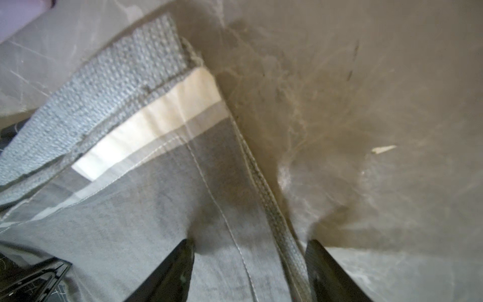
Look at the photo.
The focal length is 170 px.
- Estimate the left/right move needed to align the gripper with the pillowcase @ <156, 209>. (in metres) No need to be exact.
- left: 0.05 metres
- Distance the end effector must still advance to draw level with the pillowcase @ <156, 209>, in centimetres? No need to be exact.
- ~1 centimetre
